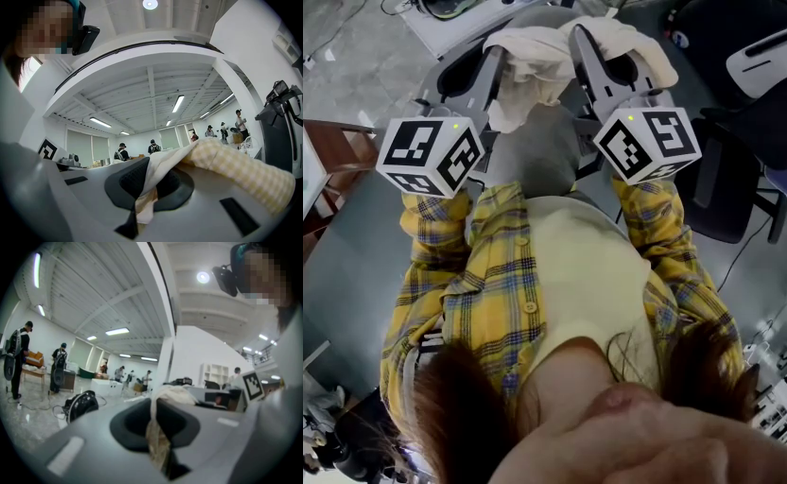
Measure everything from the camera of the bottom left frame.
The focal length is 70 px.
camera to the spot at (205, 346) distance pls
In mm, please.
Approximately 2511 millimeters.
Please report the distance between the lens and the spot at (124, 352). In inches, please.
221.1 inches from the camera.
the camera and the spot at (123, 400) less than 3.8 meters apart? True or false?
true
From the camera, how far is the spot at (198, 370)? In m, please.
The depth is 2.359 meters.
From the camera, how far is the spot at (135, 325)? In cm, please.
Its depth is about 223.7 centimeters.
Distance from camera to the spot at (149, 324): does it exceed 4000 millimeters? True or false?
false
